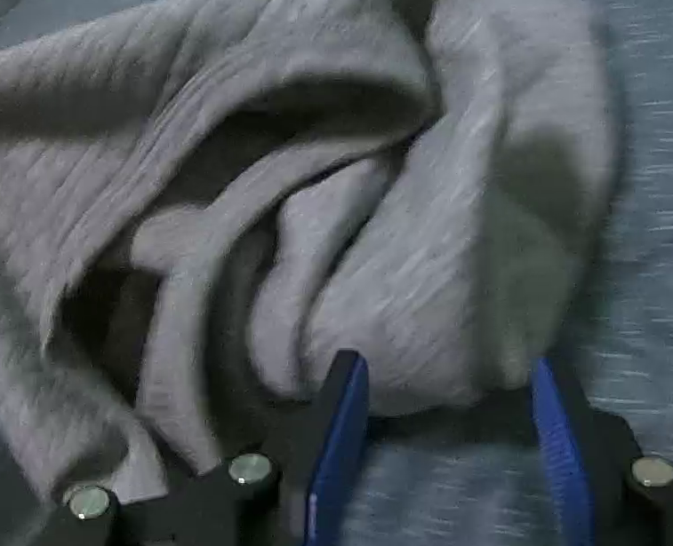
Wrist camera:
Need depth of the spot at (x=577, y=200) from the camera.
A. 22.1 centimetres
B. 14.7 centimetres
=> A
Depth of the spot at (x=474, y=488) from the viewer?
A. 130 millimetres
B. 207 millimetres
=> B
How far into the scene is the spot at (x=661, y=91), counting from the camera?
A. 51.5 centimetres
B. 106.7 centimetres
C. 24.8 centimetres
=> C
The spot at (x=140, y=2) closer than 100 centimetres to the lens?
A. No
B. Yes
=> B
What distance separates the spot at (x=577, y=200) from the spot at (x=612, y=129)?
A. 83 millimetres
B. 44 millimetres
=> B
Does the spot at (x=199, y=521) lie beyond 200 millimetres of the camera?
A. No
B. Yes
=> A
